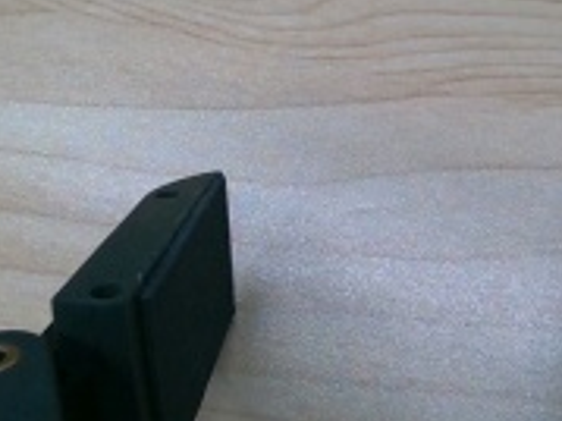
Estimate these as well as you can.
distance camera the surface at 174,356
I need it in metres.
About 0.075 m.
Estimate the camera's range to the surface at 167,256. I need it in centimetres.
I'd say 7.5 cm.
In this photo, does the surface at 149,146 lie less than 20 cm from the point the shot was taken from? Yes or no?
Yes
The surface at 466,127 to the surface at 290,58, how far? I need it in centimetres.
About 3.6 cm apart.
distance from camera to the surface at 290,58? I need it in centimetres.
Close to 13.2 cm.
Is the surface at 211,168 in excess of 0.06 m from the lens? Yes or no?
Yes
